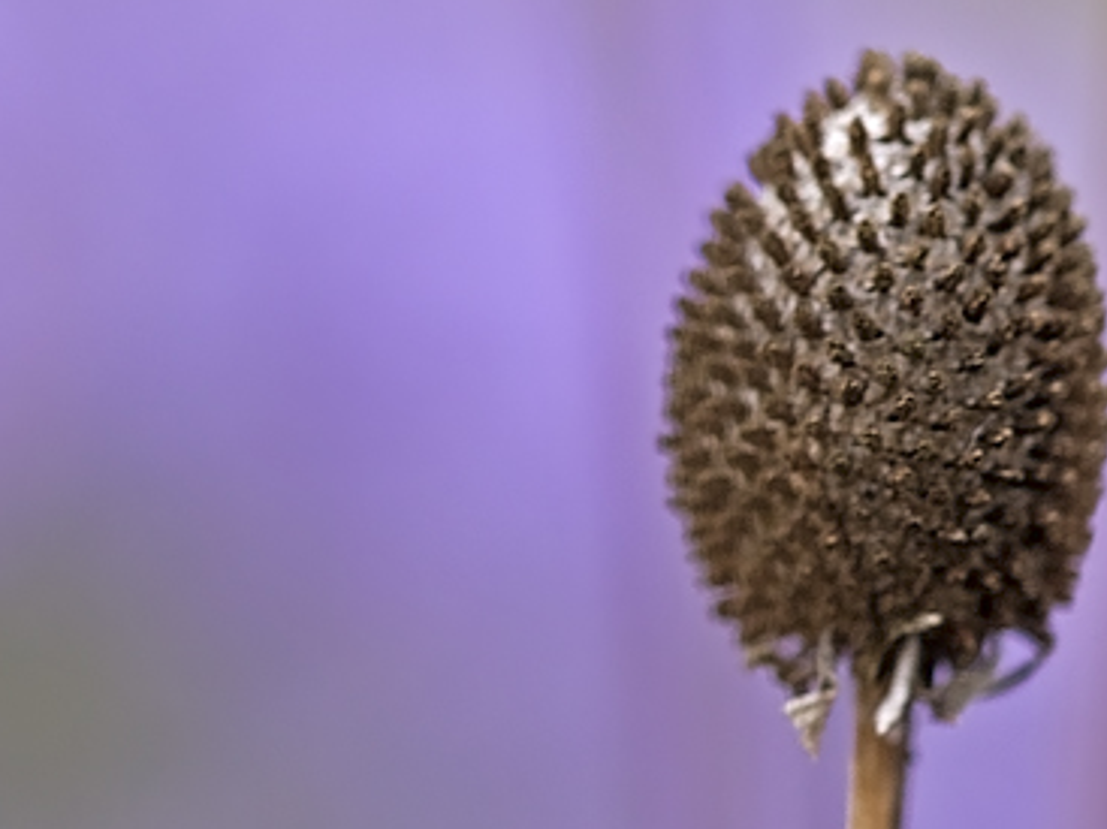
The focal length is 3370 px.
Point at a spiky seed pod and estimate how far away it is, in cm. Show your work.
Position in the image: (891, 390)
Endpoints: (812, 740), (909, 58)
Apparent size = √((909 − 812)² + (740 − 58)²) = 689 px
True size ≈ 2.0 cm
Depth = focal length × true size ÷ apparent size = 3370 × 2.0 ÷ 689 = 9.8 cm
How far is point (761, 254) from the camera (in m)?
0.099
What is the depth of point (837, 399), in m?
0.097
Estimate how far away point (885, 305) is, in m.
0.098
